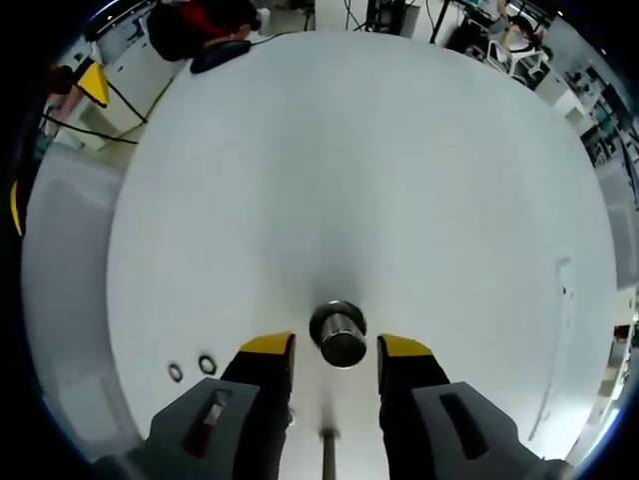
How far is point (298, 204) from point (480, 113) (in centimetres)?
28.1

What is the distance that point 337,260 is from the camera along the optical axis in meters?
0.152

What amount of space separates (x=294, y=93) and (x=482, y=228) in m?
0.240

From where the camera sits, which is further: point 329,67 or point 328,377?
point 329,67

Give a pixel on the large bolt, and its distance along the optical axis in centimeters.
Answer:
[336, 333], 7.8 centimeters

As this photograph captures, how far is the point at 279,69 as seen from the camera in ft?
0.677

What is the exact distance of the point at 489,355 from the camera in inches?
5.15

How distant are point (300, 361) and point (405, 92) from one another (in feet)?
0.970

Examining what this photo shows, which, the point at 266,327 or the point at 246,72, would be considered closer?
the point at 266,327

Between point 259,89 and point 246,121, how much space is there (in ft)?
0.196

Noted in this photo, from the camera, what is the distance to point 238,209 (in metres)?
0.162

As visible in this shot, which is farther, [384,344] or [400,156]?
[400,156]

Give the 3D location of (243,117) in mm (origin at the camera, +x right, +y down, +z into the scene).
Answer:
(-90, -136, 186)

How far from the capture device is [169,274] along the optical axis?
0.151m

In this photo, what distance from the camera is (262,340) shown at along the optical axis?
0.303 feet

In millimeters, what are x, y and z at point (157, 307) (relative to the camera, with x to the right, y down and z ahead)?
(-158, 59, 144)

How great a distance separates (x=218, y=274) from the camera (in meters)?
0.151

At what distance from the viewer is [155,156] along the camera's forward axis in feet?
0.594
